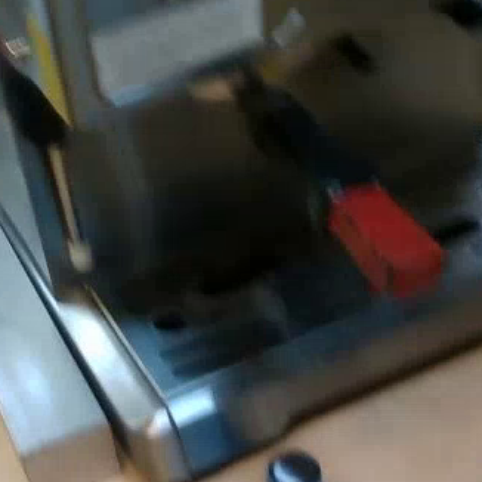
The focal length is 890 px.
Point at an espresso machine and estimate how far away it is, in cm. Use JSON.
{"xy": [266, 204], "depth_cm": 56.6}
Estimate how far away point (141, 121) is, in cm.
49.1
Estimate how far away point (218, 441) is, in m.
0.483
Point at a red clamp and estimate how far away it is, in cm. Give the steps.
Pixel: (395, 252)
Edge pixels: (356, 264), (412, 216)
Size in pixels = √((412 − 356)² + (264 − 216)²) = 74 px
Physical size ≈ 2.6 cm
Distance from the camera = focal length × physical size / size in pixels = 890 × 2.6 / 74 = 31.3 cm
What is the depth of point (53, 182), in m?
0.494
